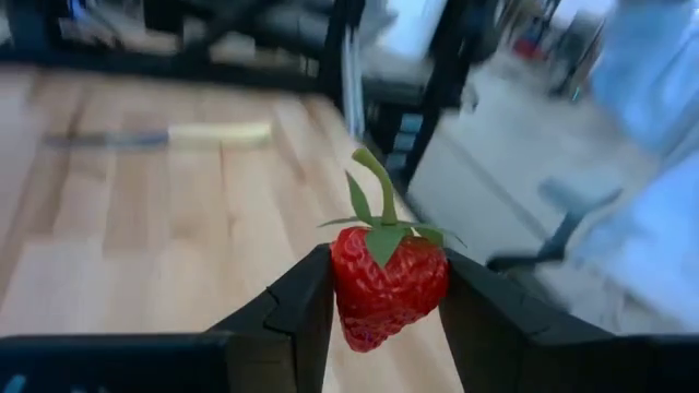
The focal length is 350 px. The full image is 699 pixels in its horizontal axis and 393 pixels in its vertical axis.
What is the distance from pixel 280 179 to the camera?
14.26 inches

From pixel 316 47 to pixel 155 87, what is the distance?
0.940 feet

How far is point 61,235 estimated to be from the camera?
9.55 inches

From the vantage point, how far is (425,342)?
25.9cm

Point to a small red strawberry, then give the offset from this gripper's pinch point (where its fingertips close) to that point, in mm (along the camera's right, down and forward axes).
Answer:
[384, 286], offset (-2, 2, -23)

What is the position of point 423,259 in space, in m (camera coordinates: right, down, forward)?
(0.018, 0.015, 0.088)

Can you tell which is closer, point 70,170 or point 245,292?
point 245,292

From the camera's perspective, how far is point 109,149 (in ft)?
1.067

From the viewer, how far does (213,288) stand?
244mm

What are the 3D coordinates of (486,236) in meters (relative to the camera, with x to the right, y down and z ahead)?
(0.713, 0.196, 1.878)

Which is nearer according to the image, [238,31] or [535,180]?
[238,31]

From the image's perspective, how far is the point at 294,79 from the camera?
540 millimetres

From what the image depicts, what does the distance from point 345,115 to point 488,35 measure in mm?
298

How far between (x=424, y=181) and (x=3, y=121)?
1.974 meters

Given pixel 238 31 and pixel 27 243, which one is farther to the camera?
pixel 238 31

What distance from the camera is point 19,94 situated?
0.349 meters

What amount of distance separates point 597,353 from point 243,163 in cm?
35.8

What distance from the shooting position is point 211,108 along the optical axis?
436 mm
